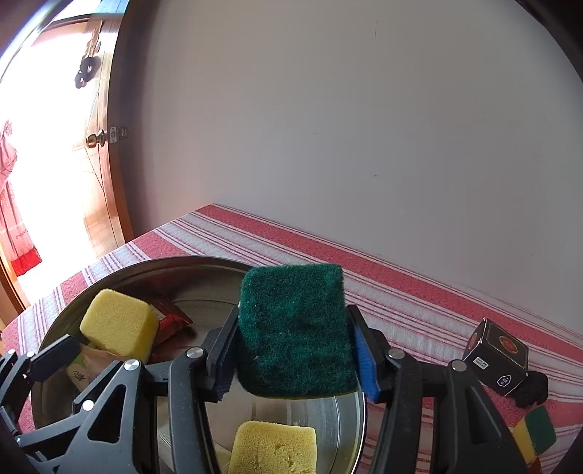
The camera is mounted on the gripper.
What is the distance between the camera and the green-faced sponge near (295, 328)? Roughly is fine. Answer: That's 9 cm.
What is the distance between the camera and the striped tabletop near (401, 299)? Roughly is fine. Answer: That's 25 cm.
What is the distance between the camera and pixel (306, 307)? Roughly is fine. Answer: That's 10 cm.
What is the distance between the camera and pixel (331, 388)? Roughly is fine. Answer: That's 8 cm.
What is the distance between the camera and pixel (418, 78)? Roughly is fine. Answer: That's 20 cm.
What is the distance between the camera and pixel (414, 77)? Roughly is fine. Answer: That's 20 cm.
